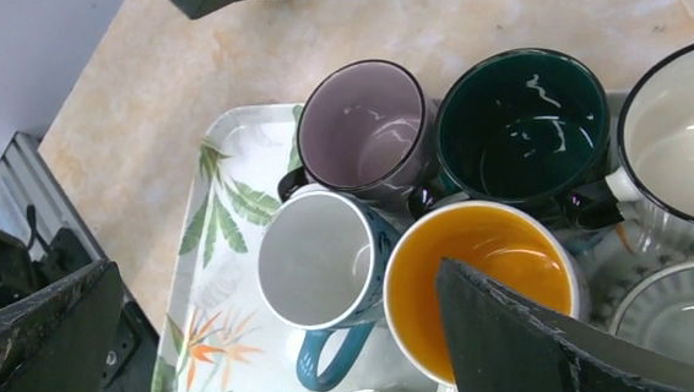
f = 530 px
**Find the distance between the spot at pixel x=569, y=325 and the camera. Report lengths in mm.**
101 mm

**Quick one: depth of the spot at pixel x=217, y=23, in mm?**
557 mm

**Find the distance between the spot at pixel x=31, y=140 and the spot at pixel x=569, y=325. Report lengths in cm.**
78.8 cm

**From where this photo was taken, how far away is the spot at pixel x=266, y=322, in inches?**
17.4 in

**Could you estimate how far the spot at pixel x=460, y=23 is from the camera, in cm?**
42.4 cm

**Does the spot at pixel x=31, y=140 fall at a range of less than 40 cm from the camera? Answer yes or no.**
no

